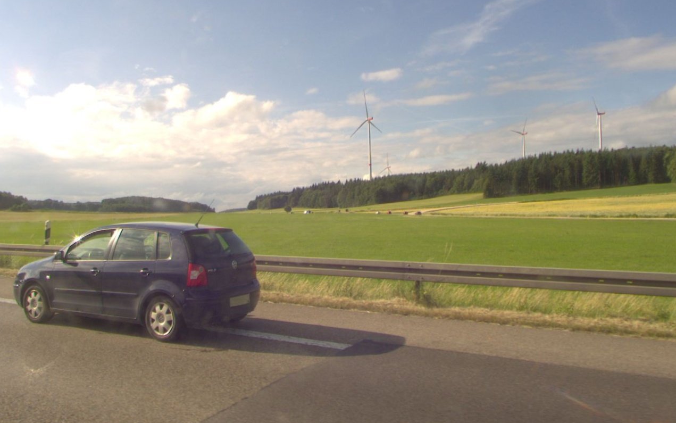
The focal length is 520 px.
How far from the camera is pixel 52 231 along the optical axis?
13085 millimetres

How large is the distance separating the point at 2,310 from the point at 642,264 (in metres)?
33.9

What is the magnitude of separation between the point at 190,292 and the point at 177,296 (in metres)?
0.18

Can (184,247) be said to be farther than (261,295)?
No

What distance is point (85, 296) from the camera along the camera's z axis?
6.72 meters

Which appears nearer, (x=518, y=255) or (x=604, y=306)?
(x=604, y=306)

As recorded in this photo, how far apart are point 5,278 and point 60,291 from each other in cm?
701

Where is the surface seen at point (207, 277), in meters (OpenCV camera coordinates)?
(-1.60, 0.77, 6.22)

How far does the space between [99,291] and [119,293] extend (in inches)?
14.0

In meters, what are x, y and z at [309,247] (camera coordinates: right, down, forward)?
(-2.92, 3.39, 51.02)

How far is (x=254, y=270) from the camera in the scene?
22.7ft

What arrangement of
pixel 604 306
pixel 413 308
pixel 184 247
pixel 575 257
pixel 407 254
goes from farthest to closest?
pixel 407 254
pixel 575 257
pixel 604 306
pixel 413 308
pixel 184 247

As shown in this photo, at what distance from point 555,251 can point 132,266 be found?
40560mm

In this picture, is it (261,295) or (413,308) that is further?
(413,308)

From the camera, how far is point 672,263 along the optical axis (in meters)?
32.9

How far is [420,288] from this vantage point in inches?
350

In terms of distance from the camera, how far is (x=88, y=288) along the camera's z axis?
670 cm

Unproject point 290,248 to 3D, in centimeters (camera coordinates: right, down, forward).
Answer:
(-462, 339, 4904)

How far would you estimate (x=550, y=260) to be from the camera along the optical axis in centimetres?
3614

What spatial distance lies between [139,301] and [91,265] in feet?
3.24

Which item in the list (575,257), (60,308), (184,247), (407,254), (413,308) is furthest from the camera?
(407,254)

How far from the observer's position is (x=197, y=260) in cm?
613

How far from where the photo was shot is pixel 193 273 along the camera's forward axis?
20.1 feet
